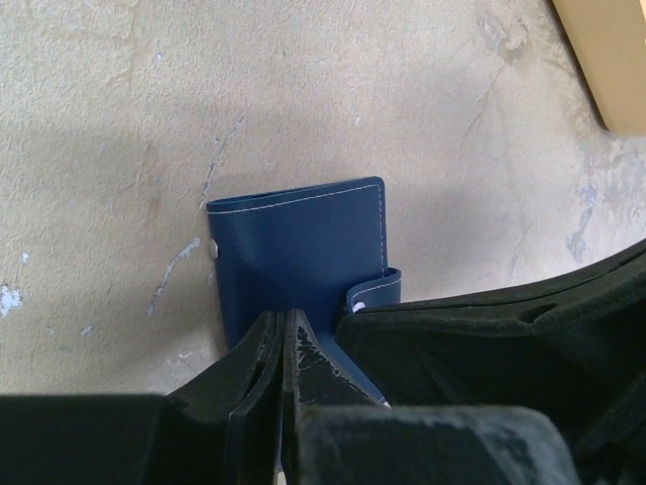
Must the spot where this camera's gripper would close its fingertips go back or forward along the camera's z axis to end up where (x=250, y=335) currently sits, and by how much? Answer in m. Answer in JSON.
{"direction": "back", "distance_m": 0.035}

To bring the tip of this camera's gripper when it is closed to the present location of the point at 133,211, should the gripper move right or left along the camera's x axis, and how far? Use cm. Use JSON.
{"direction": "left", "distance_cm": 4.7}

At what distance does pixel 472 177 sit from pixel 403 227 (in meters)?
0.057

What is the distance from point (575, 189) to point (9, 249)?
32.8cm

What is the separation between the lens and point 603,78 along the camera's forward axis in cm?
27.4

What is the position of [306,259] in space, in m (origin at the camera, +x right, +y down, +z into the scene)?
(-0.006, 0.006, 0.164)

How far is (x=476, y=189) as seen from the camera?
0.785ft

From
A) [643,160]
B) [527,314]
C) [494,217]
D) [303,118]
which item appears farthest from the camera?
[643,160]

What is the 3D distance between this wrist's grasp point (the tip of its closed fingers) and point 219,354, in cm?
3.2

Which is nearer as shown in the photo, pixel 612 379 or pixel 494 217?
pixel 612 379

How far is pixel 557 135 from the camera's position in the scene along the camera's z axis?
0.927 feet

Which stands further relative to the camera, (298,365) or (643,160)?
(643,160)

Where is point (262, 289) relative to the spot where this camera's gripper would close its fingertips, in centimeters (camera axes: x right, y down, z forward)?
(-0.9, -1.0, 0.8)

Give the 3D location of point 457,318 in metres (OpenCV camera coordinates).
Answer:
(0.037, 0.021, 0.122)

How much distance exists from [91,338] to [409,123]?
0.157 meters

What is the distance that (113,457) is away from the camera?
0.029m

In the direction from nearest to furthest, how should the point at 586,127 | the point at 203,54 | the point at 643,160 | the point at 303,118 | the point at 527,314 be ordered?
the point at 527,314, the point at 203,54, the point at 303,118, the point at 586,127, the point at 643,160

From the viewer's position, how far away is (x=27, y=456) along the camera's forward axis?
2.9 cm

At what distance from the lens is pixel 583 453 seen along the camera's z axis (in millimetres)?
88

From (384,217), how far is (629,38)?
0.181m

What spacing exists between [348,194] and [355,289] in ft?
0.126

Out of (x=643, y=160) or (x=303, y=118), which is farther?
(x=643, y=160)

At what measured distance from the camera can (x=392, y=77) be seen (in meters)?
0.191

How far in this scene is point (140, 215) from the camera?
0.446ft

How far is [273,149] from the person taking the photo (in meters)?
0.161

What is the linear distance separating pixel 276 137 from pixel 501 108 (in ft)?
0.476

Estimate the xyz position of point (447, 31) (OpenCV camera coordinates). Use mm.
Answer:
(59, -100, 208)
